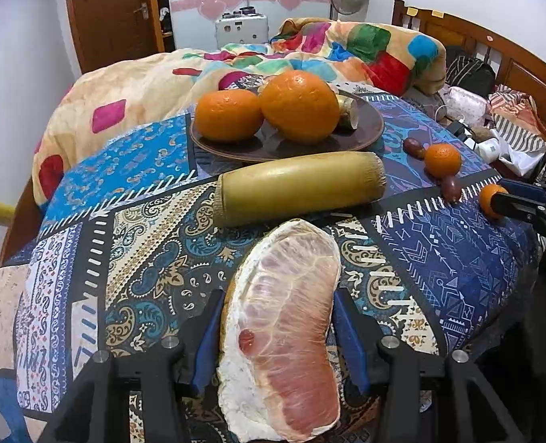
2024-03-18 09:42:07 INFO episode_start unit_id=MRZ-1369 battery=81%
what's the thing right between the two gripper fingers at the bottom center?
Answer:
It's a piece of peeled citrus with pink flesh and a white pith edge.
Hey, which is nearer the camera, the brown plate seen at x=369, y=130 or the yellow-green cane chunk seen at x=301, y=189?
Answer:
yellow-green cane chunk
I'm wondering how far the brown plate seen at x=369, y=130 is from the spot at x=282, y=191. Answer in meters.
Answer:
0.131
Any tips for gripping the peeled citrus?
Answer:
Squeeze lightly, it's soft and juicy.
what depth is the spot at x=243, y=24 at
Answer in meters.
Answer:
1.263
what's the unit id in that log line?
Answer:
The unit id is MRZ-1369.
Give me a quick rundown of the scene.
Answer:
A gripper with blue pads is reaching over a bed covered with a patterned cloth in blue, black and cream. Various fruit and a plate are laid out on the cloth, with a colorful blanket behind them. There's a wooden door at the back left and a wooden headboard on the right.
